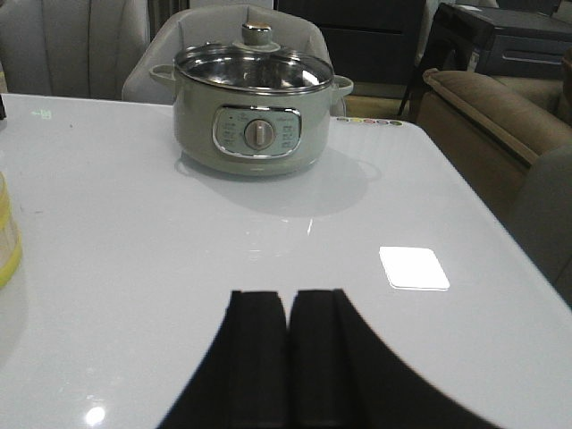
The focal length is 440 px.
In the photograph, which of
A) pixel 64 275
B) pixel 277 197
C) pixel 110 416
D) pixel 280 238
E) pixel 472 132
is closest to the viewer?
pixel 110 416

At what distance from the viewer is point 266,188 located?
0.648 meters

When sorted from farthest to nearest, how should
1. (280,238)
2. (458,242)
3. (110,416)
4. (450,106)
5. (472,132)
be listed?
1. (450,106)
2. (472,132)
3. (458,242)
4. (280,238)
5. (110,416)

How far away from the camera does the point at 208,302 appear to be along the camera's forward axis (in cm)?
43.5

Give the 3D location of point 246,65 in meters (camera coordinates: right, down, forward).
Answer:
(-0.054, -0.202, 0.642)

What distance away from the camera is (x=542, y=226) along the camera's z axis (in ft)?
2.751

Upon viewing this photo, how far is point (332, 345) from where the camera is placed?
0.315 feet

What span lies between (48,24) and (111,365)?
1407 mm

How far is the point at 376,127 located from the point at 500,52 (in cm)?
113.5

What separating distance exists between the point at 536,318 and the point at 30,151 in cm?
71.4

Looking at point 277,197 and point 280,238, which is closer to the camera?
point 280,238

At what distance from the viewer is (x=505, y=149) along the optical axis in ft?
4.083

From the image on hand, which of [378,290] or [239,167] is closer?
[378,290]

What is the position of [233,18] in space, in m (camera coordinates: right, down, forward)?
(-0.113, -0.427, 1.017)

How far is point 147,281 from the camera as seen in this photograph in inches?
17.99

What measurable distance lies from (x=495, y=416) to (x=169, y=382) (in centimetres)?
27.0

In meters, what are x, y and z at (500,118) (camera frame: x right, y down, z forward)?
(0.638, -0.251, 1.299)

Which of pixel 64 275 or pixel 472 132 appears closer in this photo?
pixel 64 275

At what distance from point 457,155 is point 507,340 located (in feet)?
3.751

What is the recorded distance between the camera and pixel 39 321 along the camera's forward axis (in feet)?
1.326

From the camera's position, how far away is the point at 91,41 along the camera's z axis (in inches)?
56.63

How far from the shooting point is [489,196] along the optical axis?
129.5 centimetres

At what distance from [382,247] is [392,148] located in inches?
12.58
